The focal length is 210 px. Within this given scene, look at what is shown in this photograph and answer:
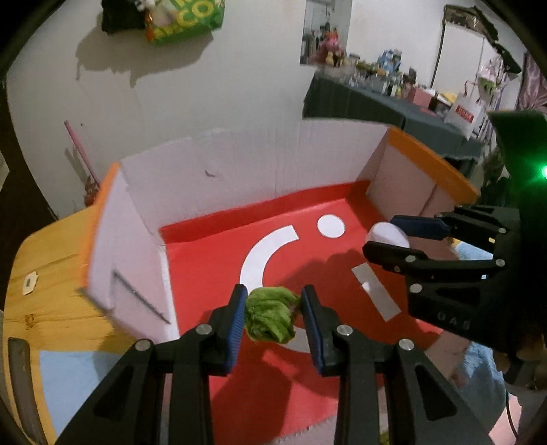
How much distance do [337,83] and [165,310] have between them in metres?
1.102

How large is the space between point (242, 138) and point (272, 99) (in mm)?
1071

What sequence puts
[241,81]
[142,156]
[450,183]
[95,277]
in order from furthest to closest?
[241,81] → [450,183] → [142,156] → [95,277]

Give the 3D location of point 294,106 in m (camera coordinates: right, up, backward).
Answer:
(0.123, 0.756, -1.044)

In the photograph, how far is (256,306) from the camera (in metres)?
0.107

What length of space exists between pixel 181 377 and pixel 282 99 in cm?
124.2

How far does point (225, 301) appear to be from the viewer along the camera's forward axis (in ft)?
0.552

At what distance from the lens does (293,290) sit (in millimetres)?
178

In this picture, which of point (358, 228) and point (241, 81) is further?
point (241, 81)

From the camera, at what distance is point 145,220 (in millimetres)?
147

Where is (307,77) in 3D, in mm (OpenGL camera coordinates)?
(190, 891, -916)

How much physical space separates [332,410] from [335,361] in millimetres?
97

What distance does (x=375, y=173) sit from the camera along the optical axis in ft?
0.780

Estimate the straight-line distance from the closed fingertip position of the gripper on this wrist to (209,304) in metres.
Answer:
0.067

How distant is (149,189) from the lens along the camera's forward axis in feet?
0.429

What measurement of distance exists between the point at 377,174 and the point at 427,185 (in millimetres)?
76

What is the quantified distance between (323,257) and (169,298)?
0.484ft

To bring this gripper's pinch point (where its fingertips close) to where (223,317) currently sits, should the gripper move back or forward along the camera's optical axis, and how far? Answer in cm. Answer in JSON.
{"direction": "back", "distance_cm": 4.5}

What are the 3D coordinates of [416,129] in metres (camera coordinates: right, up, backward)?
(0.535, 0.403, -0.574)

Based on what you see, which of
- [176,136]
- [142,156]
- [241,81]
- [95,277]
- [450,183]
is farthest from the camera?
[176,136]

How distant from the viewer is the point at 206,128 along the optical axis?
965 mm

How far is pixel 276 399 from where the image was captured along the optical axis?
119mm

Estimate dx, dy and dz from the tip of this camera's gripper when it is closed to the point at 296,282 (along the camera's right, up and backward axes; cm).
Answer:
(2.1, -0.6, -5.3)

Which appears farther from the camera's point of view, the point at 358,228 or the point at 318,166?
the point at 358,228

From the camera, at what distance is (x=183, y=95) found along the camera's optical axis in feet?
2.546

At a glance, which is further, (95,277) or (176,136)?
(176,136)

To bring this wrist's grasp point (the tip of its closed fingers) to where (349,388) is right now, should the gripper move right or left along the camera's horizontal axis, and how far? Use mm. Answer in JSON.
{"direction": "right", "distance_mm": 22}
